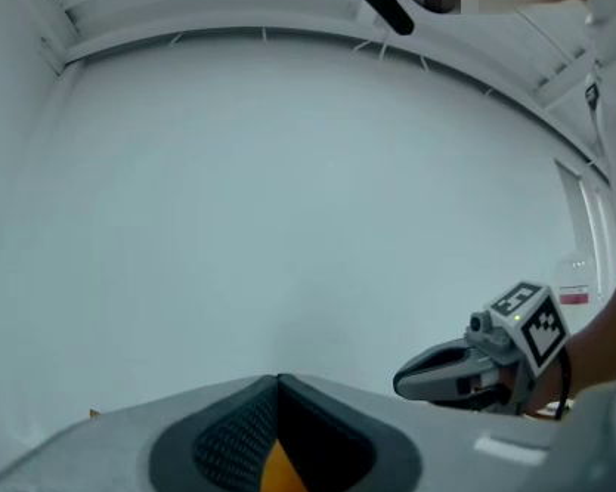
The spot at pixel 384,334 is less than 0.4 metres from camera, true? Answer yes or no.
No.
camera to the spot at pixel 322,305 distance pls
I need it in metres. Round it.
~0.86 metres.
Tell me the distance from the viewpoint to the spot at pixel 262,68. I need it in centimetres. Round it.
~110 centimetres.
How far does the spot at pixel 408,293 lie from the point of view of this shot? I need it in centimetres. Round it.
~95 centimetres.
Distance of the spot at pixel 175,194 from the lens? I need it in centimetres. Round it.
~85 centimetres.
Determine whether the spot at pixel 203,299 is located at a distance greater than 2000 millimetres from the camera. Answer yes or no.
No.
